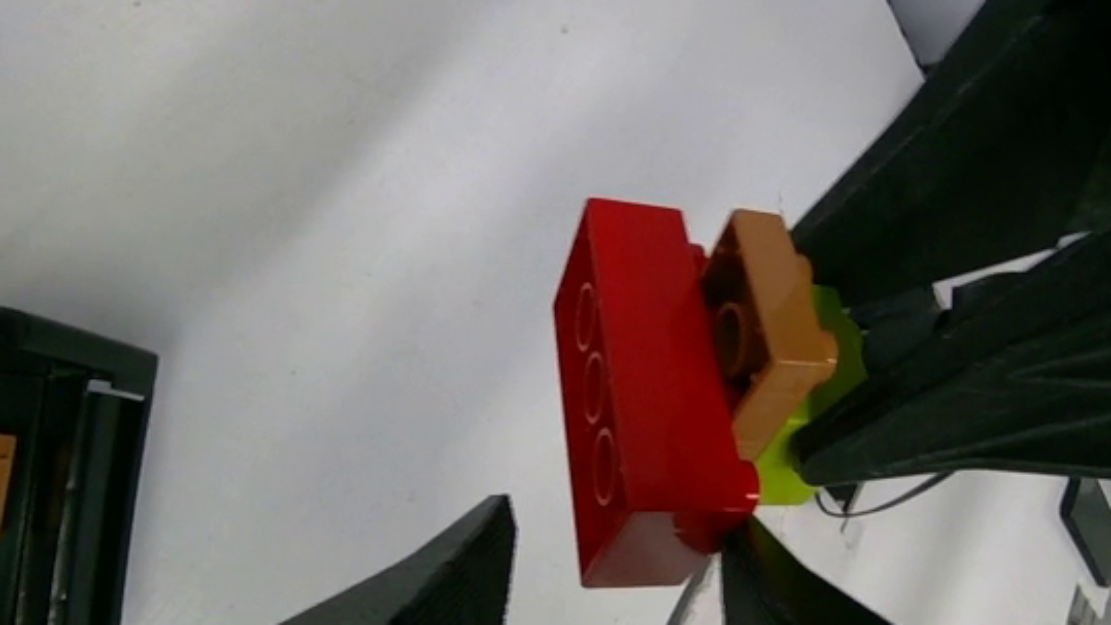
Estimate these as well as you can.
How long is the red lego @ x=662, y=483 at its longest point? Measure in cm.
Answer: Approx. 6.8 cm
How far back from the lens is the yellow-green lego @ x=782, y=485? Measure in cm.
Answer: Approx. 14.5 cm
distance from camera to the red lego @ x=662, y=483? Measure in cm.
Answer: Approx. 11.6 cm
